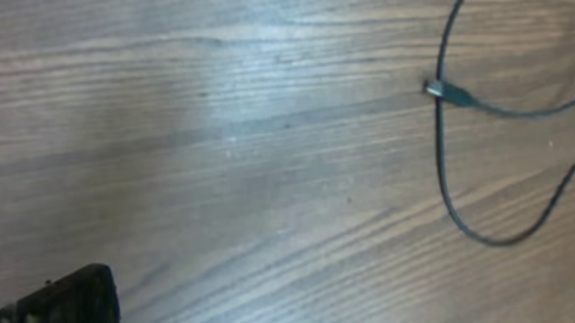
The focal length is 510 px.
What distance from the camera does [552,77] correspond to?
0.44 m

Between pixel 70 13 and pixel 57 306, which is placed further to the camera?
pixel 70 13

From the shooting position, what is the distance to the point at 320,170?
1.351 feet

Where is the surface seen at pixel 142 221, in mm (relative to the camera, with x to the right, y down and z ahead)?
(-102, 42, 395)

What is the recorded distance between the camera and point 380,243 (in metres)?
0.43

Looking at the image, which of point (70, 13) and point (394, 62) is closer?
point (70, 13)

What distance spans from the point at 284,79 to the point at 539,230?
0.896ft

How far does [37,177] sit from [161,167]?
0.259 feet

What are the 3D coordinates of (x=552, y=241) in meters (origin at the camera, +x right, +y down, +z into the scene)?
(0.247, 0.077, 0.455)

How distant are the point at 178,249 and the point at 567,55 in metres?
0.38

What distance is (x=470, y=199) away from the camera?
1.430ft

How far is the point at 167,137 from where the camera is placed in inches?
15.38

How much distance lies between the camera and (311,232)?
0.42 m

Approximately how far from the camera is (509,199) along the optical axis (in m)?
0.44

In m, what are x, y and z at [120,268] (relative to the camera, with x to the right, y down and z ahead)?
(-0.116, 0.075, 0.396)

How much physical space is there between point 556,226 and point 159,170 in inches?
13.89

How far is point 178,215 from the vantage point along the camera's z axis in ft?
1.31

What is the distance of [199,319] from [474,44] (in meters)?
0.31

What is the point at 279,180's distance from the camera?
0.41 m

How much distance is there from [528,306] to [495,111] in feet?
0.61

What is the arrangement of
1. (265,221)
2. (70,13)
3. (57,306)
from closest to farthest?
(57,306)
(70,13)
(265,221)

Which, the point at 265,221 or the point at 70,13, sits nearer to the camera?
the point at 70,13

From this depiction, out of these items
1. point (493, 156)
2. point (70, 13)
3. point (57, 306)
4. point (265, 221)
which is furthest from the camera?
point (493, 156)
